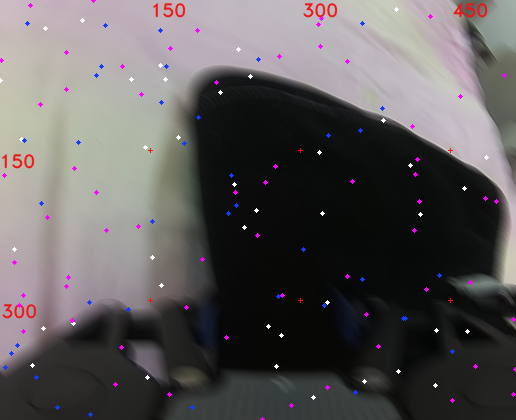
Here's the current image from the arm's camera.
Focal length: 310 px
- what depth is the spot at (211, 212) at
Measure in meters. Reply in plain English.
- The depth is 0.146 m.
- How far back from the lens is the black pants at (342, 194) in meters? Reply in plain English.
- I'd say 0.156 m.
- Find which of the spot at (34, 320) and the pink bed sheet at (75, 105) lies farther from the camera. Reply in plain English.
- My answer is the pink bed sheet at (75, 105).
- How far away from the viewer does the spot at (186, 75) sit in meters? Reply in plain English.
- Roughly 0.200 m from the viewpoint.
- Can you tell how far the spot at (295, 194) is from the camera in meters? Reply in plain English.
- It's roughly 0.150 m from the lens.
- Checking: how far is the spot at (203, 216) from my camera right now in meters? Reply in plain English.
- That's 0.149 m.
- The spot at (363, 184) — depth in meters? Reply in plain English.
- About 0.161 m from the camera.
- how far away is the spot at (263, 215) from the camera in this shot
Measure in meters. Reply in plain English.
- 0.144 m, roughly.
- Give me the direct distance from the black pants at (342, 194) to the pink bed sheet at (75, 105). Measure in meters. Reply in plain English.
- They're about 0.163 m apart.
